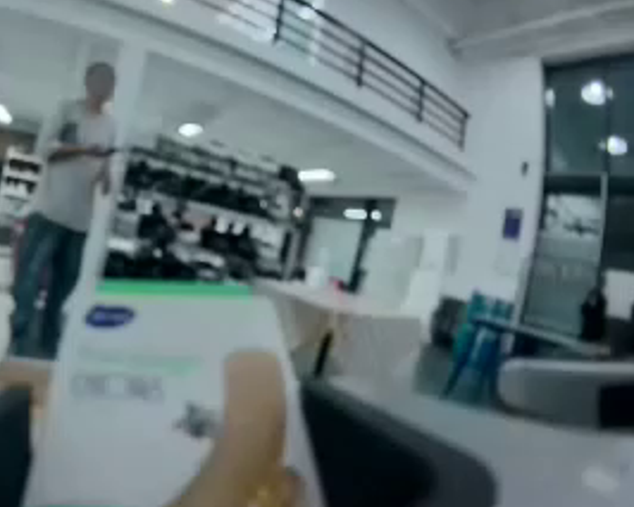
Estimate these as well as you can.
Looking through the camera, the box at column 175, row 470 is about 7cm away.
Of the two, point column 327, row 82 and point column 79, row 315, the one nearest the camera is point column 79, row 315.
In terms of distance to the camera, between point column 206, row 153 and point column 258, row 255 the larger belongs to point column 258, row 255.
